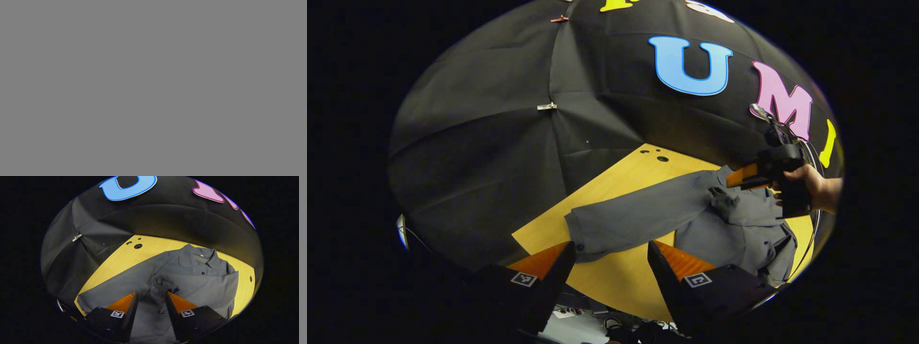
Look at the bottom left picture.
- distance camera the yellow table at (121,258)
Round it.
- 42 centimetres
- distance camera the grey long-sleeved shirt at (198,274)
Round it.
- 26 centimetres
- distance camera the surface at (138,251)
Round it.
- 43 centimetres
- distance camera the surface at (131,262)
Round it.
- 38 centimetres
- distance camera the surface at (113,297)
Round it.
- 24 centimetres
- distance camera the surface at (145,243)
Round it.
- 48 centimetres
